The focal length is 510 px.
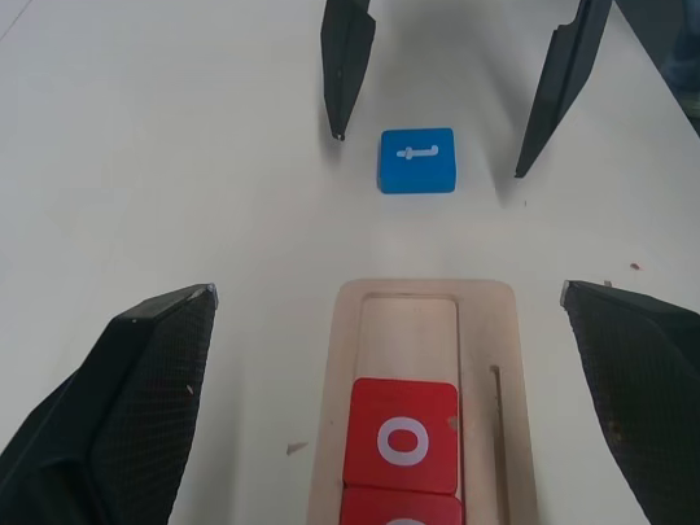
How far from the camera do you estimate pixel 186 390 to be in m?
0.086

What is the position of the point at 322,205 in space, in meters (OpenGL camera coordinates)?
(-0.012, 0.025, -0.227)

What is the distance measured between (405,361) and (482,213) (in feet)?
0.251

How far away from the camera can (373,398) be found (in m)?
0.155

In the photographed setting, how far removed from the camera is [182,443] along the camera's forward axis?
0.084m

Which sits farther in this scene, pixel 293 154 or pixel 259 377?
pixel 293 154

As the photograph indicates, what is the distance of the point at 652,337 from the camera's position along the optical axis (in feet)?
0.247

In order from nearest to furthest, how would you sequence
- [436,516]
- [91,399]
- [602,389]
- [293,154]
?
1. [91,399]
2. [602,389]
3. [436,516]
4. [293,154]

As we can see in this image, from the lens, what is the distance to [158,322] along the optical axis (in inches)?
3.03

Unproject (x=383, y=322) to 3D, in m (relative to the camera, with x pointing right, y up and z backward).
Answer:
(0.012, -0.022, -0.188)

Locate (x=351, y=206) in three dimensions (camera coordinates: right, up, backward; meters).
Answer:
(0.001, 0.025, -0.224)

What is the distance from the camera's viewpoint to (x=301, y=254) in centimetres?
21.2

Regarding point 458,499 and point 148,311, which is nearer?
point 148,311

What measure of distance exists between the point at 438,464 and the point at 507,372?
4.2cm

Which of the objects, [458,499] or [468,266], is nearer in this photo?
[458,499]

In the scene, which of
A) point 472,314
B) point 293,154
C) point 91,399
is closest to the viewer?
point 91,399

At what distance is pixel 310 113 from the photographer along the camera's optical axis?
0.264 metres

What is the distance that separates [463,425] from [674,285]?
0.317 ft

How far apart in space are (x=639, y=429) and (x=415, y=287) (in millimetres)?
120

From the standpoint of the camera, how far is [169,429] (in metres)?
0.078

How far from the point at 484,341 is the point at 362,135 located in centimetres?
12.3

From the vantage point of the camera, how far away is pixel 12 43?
36.1cm
